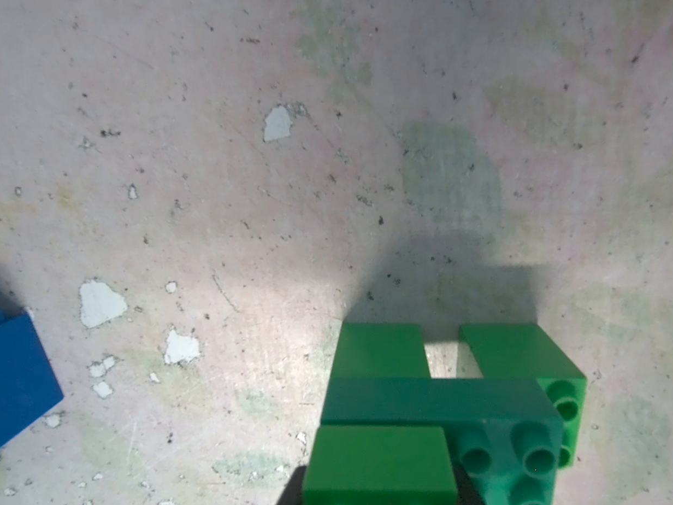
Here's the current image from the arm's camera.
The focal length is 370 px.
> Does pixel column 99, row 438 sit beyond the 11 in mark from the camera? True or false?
False.
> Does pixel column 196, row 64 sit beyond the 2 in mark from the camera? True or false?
True.
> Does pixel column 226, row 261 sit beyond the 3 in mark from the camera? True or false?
True.
